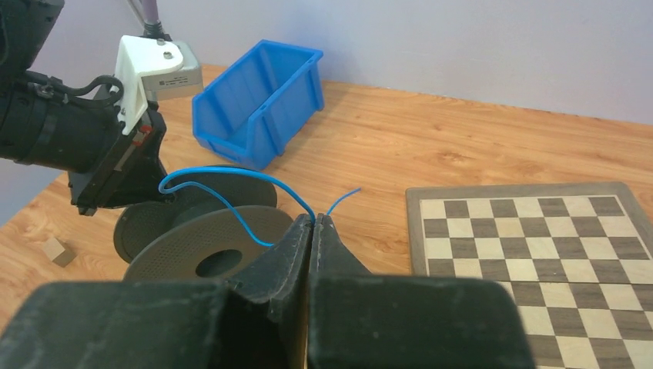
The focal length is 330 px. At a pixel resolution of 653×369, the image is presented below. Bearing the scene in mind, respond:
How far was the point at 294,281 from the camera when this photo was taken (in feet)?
0.246

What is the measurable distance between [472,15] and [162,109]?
2.215ft

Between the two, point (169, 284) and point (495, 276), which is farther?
point (495, 276)

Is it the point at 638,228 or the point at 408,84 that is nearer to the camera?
the point at 638,228

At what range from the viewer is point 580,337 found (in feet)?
1.124

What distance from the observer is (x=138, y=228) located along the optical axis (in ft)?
1.177

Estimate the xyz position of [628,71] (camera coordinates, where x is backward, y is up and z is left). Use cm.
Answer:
(-47.8, 16.3, -44.6)

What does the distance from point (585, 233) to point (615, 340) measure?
0.411ft

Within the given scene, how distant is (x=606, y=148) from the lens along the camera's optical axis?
505mm

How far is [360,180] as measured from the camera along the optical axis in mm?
550

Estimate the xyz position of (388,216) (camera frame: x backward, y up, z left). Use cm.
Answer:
(-50.0, -5.1, -9.9)

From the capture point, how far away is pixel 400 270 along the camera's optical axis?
1.461 feet

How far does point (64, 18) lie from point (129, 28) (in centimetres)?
14.1

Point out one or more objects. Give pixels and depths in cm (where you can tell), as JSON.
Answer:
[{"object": "spool", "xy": [177, 254], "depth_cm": 33.9}, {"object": "small wooden block", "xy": [56, 251], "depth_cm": 53.6}, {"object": "thin blue cable", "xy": [231, 170]}]

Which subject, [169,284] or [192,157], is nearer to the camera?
[169,284]

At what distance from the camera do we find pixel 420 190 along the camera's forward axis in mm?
490

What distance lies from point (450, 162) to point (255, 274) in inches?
20.31

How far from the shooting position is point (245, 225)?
0.362 meters
